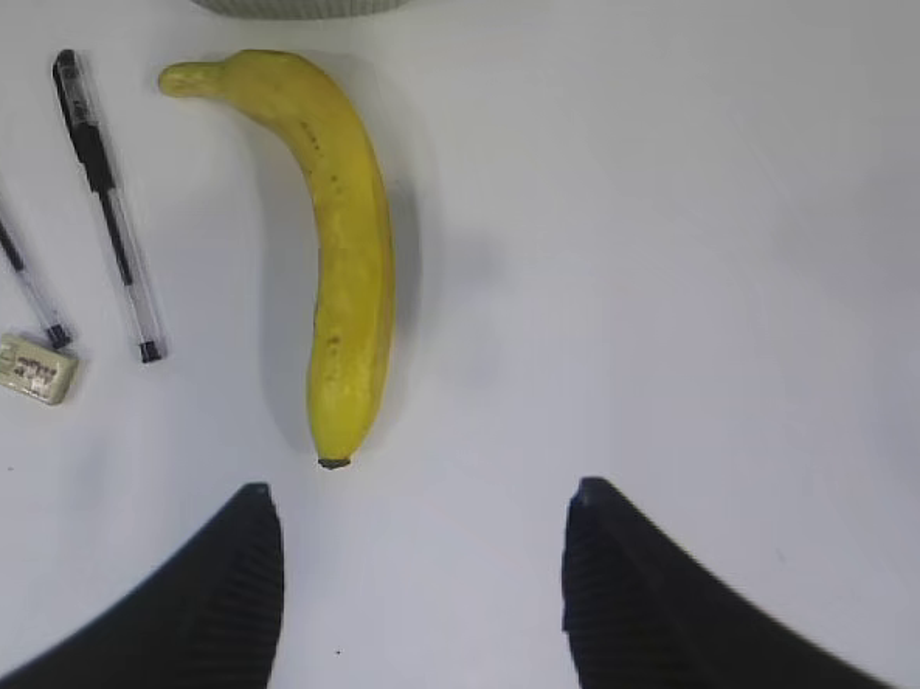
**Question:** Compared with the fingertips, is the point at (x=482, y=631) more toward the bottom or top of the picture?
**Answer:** The point at (x=482, y=631) is closer to the bottom edge than the fingertips.

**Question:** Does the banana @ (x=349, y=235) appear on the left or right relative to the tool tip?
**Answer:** Left, judging by the image.

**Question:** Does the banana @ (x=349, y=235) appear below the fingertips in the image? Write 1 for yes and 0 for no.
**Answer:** 0.

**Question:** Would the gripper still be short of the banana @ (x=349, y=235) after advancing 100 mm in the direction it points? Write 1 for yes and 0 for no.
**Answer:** 1

